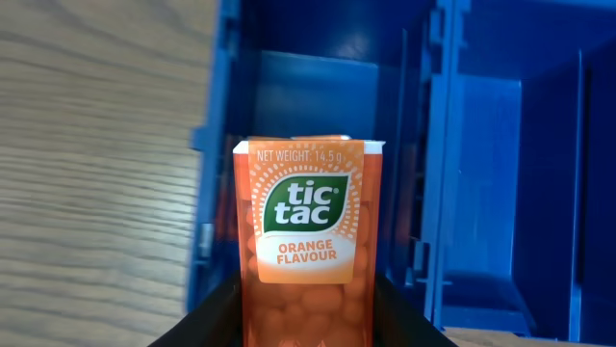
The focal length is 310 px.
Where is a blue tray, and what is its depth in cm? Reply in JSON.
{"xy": [472, 81], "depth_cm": 21.8}
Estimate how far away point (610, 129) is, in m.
0.15
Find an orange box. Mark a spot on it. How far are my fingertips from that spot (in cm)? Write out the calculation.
Where the fingertips would meet: at (302, 290), depth ~ 9.6 cm
Orange box: at (306, 178), depth ~ 8.3 cm
Forward = object depth - fingertip depth = 8.3 - 9.6 = -1.3 cm
Right of the fingertips ~ 0.1 cm
Down from the fingertips ~ -3.5 cm
Total distance = sqrt(forward**2 + right**2 + down**2) = sqrt((-1.3)**2 + 0.1**2 + (-3.5)**2) = 3.7 cm
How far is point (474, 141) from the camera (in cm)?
21.6
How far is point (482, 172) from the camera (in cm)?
21.4
